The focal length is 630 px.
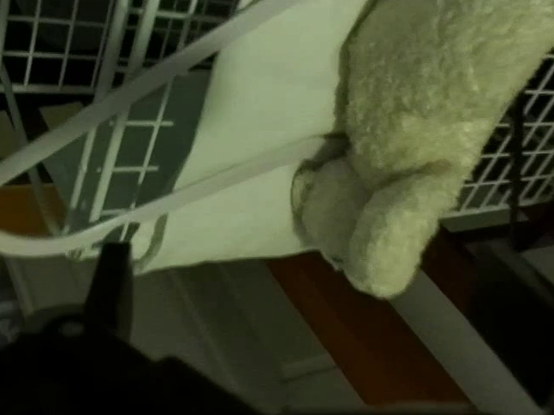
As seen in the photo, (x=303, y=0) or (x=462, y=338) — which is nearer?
(x=303, y=0)

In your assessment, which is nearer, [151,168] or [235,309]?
[151,168]

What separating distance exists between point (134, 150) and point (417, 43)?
0.437 feet

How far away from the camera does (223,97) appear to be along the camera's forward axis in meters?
0.281

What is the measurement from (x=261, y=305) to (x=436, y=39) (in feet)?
4.832

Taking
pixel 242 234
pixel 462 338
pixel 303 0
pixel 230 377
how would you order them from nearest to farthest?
pixel 303 0 → pixel 242 234 → pixel 462 338 → pixel 230 377

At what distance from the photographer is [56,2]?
1.416 ft

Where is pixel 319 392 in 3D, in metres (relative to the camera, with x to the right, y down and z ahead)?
(0.098, 0.448, 1.565)

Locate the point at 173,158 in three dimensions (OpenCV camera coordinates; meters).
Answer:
(-0.049, -0.023, 0.294)

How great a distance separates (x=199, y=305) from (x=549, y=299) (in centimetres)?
156.1

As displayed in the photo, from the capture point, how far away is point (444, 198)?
30.4 centimetres

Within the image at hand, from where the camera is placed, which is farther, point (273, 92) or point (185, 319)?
point (185, 319)

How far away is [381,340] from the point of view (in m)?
0.598

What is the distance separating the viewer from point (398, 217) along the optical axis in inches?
11.48

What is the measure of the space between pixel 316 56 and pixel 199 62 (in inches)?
2.49

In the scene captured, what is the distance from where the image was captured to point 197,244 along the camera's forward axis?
0.333m

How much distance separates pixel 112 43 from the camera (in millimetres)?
253

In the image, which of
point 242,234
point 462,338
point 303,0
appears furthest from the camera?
point 462,338

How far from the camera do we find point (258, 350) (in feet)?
5.271

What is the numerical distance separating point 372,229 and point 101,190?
0.407 ft

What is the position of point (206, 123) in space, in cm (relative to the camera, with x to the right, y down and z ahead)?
(-3.2, -3.8, 28.2)

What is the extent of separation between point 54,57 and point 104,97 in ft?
0.764

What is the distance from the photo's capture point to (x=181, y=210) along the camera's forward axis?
31.1 centimetres
